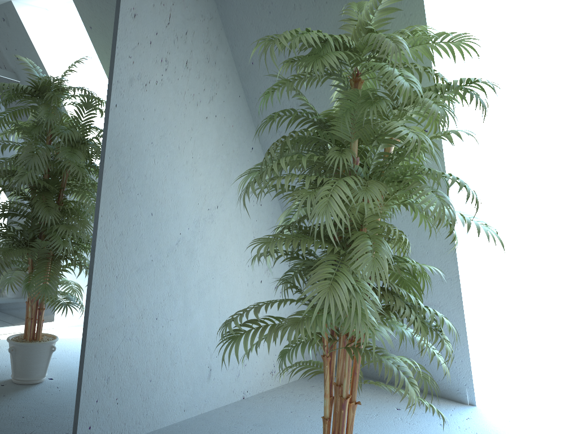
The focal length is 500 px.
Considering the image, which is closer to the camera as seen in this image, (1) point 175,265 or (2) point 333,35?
(2) point 333,35

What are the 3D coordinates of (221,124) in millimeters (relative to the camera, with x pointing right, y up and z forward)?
(-374, 512, 2777)

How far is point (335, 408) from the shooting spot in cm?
186

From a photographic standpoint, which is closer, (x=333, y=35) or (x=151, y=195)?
(x=333, y=35)

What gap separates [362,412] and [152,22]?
246 centimetres

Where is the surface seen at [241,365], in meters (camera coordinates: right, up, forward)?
(-0.29, -0.91, 3.05)

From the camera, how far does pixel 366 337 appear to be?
1.54 m

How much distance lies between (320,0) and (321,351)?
2532 mm

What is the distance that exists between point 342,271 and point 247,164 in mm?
1584

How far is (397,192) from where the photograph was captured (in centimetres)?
181

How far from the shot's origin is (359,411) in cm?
306

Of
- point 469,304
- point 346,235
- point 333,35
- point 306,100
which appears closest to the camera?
point 333,35

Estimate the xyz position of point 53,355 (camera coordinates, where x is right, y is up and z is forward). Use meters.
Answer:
(-0.97, -0.57, 2.06)

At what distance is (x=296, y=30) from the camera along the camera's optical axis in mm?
1655

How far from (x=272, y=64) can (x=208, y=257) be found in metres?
1.11

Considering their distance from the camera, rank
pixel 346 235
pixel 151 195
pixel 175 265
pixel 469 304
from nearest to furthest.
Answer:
pixel 346 235 → pixel 151 195 → pixel 175 265 → pixel 469 304

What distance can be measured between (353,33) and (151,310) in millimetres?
1578

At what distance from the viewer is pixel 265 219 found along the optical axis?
315 cm

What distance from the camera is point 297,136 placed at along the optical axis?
1869 millimetres

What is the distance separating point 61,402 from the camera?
2104 mm

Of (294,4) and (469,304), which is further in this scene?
(469,304)

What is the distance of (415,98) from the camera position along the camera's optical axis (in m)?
1.67

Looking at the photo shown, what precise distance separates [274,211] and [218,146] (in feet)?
2.14
